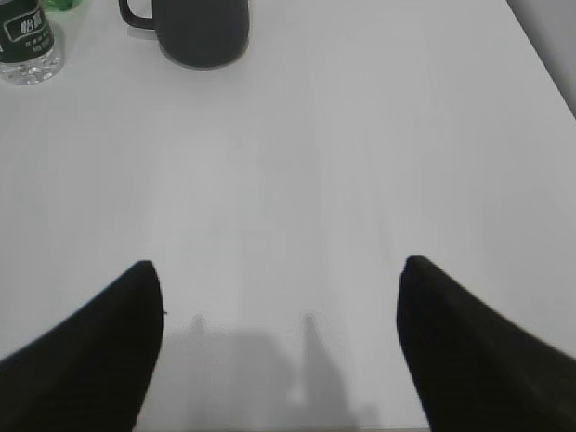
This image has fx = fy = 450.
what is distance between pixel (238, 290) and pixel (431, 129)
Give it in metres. roughly 0.222 metres
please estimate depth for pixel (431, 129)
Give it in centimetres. 39.7 centimetres.
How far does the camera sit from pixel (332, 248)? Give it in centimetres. Estimated at 32.8 centimetres.
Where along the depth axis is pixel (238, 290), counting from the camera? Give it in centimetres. 30.7 centimetres from the camera.
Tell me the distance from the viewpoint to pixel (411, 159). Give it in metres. That's 0.378 metres.
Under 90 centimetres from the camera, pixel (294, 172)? Yes
